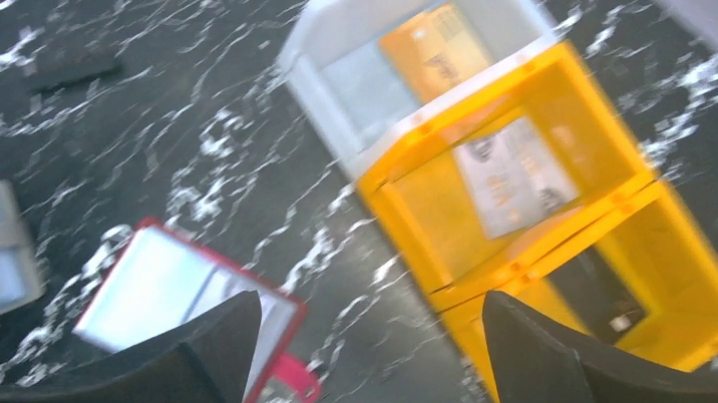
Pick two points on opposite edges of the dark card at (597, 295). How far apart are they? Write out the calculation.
True size ≈ 5.0 cm
Endpoints: (575, 314), (619, 279)
Size in the image = √((619 − 575)² + (314 − 279)²) = 56 px
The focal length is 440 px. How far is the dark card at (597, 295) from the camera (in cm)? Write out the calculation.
Distance = focal length × true size / size in the image = 440 × 5.0 / 56 = 39.3 cm
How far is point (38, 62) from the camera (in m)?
0.376
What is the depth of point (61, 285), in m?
0.357
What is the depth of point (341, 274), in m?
0.367
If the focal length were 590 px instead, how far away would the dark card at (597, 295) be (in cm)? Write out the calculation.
Distance = focal length × true size / size in the image = 590 × 5.0 / 56 = 52.7 cm
